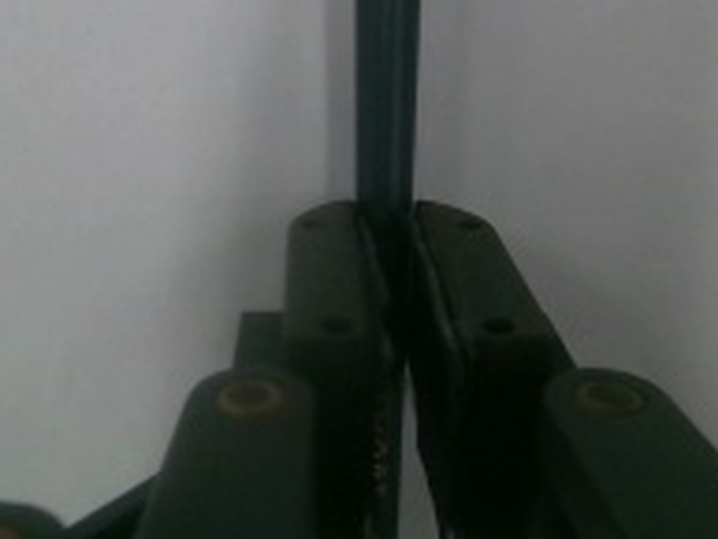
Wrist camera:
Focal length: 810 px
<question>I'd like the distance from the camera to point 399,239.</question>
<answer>9.4 centimetres</answer>
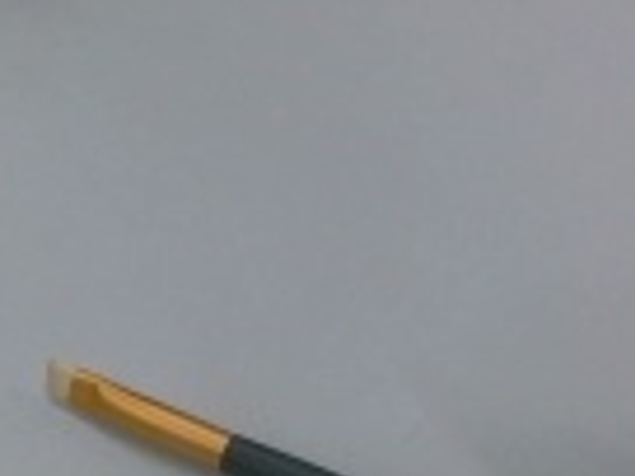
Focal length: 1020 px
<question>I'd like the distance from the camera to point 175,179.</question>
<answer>24.9 centimetres</answer>
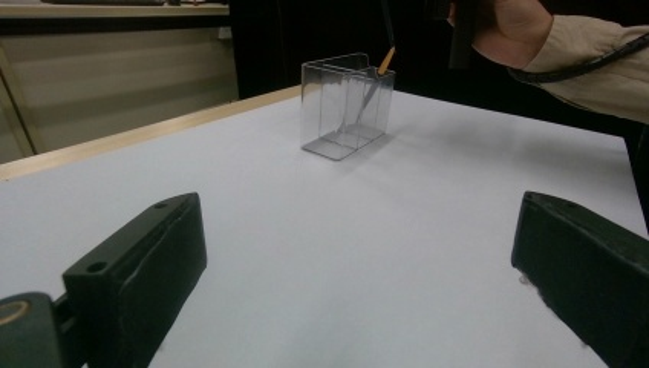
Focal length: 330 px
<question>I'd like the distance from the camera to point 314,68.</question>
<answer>35.2 centimetres</answer>
